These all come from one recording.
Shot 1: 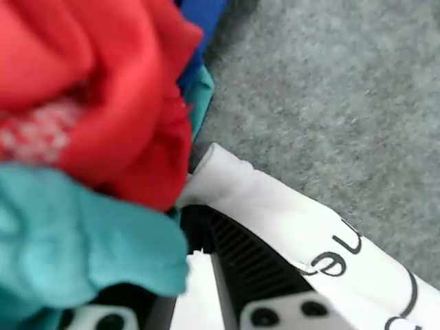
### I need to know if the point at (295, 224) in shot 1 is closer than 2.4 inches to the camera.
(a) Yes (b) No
b

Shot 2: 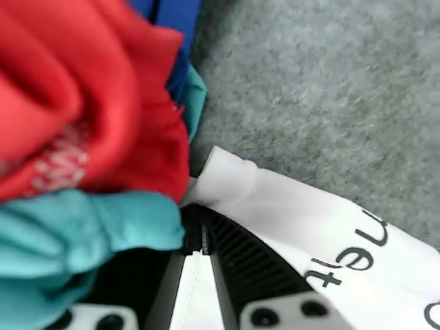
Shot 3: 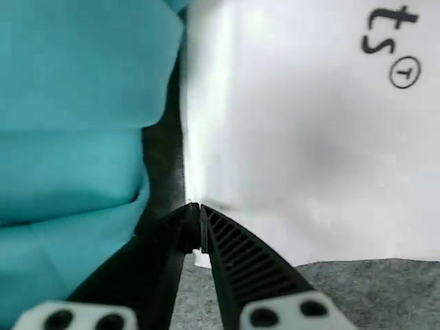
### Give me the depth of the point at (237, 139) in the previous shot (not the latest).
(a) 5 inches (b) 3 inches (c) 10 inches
a

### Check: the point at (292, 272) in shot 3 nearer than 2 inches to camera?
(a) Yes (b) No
b

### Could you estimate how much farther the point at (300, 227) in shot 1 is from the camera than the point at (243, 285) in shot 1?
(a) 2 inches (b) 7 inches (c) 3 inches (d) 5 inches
a

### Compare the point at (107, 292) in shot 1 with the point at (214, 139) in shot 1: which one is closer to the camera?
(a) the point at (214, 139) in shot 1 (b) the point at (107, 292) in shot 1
b

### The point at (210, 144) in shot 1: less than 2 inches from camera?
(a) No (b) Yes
a

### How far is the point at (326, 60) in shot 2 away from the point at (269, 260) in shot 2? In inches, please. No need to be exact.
3 inches

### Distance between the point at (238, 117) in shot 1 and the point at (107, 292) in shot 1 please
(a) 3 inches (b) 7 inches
a

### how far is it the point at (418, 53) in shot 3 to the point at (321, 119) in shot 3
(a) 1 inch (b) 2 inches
b

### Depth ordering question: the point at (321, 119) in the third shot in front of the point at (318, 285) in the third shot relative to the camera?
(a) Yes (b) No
a

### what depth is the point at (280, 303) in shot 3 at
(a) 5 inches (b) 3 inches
b

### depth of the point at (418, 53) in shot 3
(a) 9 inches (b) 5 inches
b

